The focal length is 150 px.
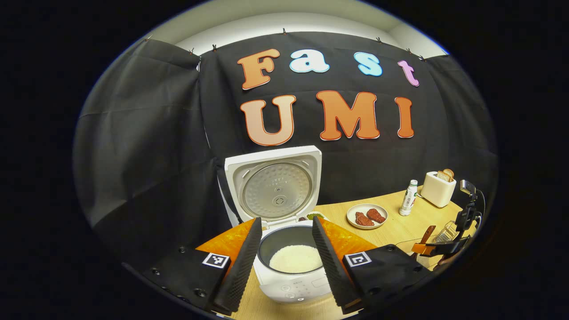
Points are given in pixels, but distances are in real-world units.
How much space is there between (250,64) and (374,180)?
1155 mm

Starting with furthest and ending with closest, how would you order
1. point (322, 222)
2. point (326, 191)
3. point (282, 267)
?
point (326, 191), point (282, 267), point (322, 222)

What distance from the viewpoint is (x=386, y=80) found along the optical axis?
1.842 ft

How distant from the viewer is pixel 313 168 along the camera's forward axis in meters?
0.36

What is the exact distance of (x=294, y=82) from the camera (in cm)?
69.1

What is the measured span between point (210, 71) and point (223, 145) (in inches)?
26.98

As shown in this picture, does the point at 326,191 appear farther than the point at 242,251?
Yes

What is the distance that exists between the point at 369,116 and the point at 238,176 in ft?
2.47

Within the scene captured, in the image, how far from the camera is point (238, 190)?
0.34 meters

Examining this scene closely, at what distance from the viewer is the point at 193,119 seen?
2.459 feet

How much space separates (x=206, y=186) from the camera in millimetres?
833

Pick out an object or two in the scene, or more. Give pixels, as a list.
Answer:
- white rice cooker [291,284]
- wooden spoon [426,236]

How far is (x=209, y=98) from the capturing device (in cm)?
81.4

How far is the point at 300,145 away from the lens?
0.78 meters

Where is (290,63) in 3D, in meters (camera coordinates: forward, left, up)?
(0.659, -0.040, 0.689)

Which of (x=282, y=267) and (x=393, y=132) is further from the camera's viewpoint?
(x=393, y=132)

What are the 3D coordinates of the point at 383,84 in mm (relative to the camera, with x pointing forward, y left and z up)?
(576, -605, 549)

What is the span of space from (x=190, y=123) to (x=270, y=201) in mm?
765
